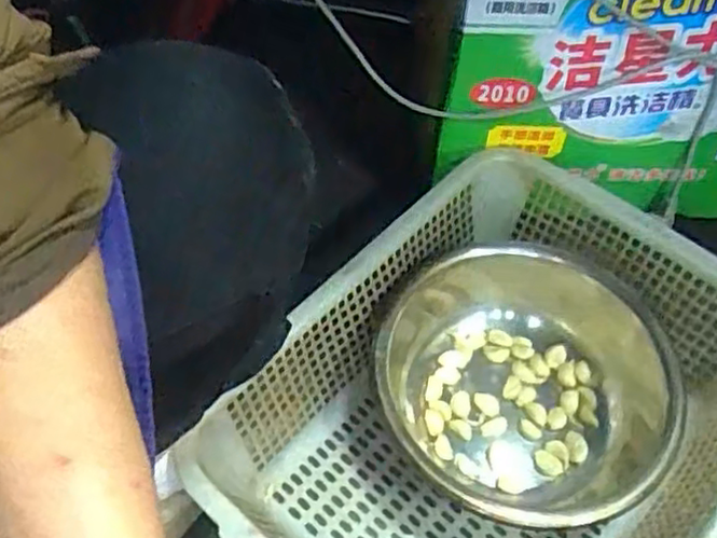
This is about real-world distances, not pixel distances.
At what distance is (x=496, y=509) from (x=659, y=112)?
432mm

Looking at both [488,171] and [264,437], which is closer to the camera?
[264,437]

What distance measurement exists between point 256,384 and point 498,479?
0.839ft

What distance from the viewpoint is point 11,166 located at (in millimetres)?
273

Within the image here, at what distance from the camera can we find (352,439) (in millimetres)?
733

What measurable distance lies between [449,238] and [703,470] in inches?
12.50

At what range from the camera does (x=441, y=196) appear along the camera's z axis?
2.438 ft

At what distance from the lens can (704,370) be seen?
0.737 m

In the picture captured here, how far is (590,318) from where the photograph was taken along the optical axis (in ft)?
2.500

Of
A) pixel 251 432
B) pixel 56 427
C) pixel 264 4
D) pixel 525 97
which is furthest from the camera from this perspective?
pixel 264 4

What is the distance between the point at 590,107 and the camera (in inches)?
29.55

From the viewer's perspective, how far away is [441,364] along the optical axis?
0.770 m

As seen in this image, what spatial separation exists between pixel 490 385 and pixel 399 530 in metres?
0.179

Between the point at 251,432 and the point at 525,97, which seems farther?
the point at 525,97

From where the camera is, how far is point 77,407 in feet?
0.906

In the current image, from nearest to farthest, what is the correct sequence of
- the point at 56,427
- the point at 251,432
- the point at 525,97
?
the point at 56,427
the point at 251,432
the point at 525,97

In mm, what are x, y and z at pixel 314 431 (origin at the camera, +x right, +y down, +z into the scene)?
(-44, 160, 730)

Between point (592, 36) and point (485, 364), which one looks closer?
point (592, 36)

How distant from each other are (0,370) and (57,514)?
56 mm

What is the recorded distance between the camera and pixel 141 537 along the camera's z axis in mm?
266

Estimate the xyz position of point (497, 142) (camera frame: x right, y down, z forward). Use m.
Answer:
(0.149, -0.135, 0.790)

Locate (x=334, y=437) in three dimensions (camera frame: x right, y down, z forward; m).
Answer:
(-0.023, 0.166, 0.732)

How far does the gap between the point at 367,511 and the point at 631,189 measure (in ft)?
1.478
